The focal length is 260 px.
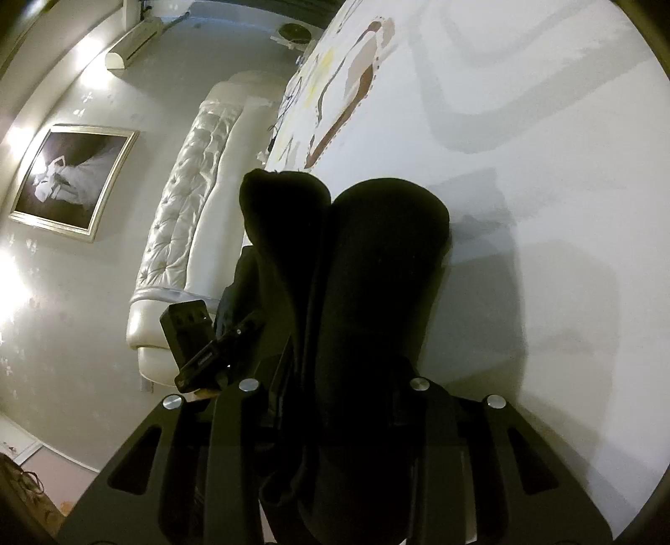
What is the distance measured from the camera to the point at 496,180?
0.088 m

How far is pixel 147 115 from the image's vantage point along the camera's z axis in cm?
132.5

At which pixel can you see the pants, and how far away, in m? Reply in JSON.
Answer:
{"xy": [377, 271], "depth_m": 0.100}

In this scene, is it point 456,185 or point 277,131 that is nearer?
point 456,185

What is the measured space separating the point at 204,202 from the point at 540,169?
139.1 cm

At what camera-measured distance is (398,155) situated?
161mm

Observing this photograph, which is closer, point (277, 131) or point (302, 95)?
point (302, 95)

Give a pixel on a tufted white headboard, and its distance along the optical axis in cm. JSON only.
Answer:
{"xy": [197, 201], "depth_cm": 118.8}

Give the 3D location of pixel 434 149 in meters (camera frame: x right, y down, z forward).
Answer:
(0.056, -0.069, 0.127)

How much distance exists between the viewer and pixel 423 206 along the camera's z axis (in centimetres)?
10.4

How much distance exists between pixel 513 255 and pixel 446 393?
0.178ft

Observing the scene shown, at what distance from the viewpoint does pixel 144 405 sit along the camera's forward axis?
42.90 inches

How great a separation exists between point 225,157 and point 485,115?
1.448 m

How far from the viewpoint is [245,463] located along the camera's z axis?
46 millimetres

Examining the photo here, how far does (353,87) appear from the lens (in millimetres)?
289

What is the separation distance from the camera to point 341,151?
0.267 m

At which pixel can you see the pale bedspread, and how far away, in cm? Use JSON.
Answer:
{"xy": [545, 167], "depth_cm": 6.6}

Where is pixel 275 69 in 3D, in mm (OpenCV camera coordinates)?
(-536, -1807, 1753)

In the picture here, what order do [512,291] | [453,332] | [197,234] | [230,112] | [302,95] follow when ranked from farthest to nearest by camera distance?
1. [230,112]
2. [197,234]
3. [302,95]
4. [453,332]
5. [512,291]
